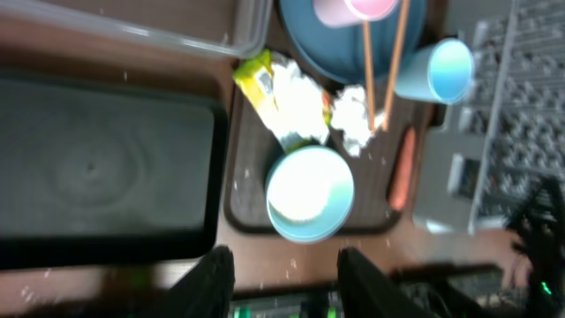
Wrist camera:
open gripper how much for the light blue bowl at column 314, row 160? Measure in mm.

roughly 118 mm

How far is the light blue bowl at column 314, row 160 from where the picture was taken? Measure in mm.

roughly 373 mm

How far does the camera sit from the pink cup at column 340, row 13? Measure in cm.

roughly 30.9 cm

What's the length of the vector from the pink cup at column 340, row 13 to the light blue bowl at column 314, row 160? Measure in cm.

roughly 17.3 cm

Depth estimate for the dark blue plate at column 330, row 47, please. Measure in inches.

roughly 14.9 in

